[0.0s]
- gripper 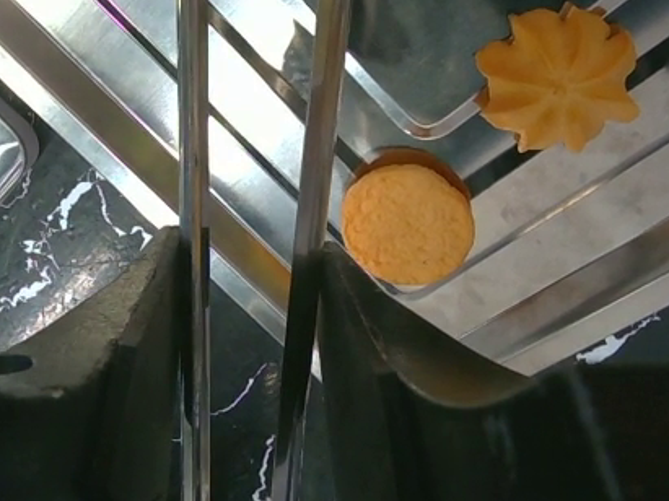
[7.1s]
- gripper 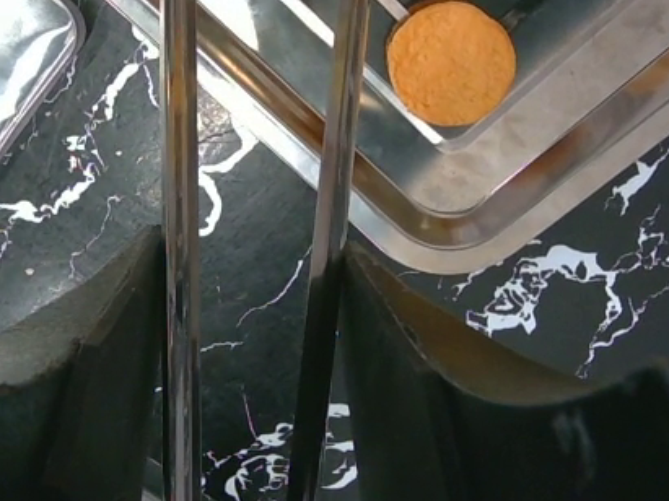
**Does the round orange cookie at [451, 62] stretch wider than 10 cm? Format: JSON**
{"answer": false}

